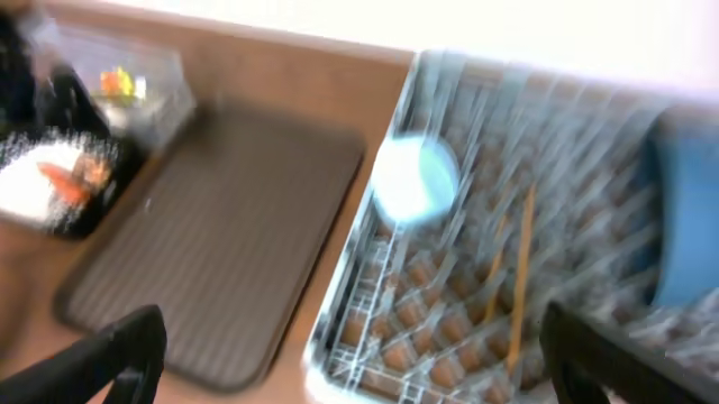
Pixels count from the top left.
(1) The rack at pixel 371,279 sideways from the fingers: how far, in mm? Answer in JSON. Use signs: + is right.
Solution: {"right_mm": 18}
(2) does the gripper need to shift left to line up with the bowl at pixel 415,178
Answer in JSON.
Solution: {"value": false}
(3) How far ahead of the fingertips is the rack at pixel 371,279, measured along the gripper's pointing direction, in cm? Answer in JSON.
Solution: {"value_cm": 31.8}
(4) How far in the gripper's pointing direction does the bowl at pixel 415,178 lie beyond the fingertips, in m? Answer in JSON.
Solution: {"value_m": 0.330}
